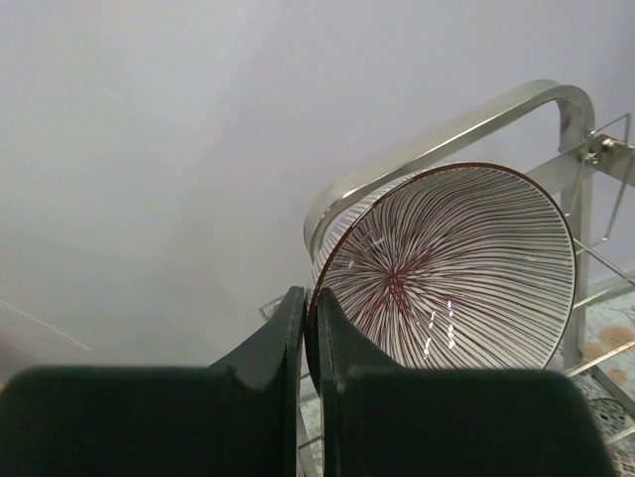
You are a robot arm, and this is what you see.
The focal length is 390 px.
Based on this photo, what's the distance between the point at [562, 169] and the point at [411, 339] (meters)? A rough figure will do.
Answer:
0.17
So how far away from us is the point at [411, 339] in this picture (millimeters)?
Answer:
178
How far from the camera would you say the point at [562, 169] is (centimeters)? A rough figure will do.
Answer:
26
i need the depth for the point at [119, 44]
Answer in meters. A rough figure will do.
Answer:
0.30
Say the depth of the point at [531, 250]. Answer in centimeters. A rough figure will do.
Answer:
16
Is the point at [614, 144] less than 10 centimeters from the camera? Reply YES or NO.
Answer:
NO.
